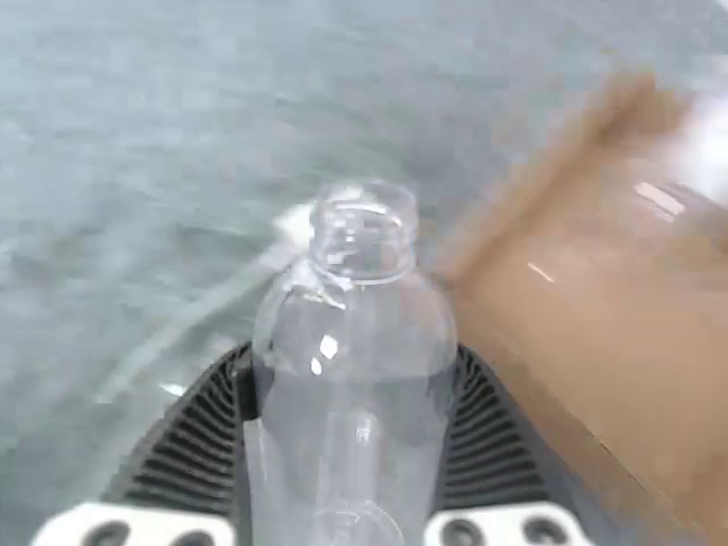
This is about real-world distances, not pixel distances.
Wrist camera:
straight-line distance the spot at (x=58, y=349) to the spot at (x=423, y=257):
17.3 cm
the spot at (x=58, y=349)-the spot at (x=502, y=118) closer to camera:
the spot at (x=58, y=349)
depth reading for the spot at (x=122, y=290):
23.7 cm
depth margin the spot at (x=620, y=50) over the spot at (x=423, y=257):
5.5 cm
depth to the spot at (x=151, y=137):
25.6 cm
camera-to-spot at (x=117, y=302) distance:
23.5 cm
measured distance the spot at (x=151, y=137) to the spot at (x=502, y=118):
18.7 cm
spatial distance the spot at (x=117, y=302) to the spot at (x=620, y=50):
31.8 cm
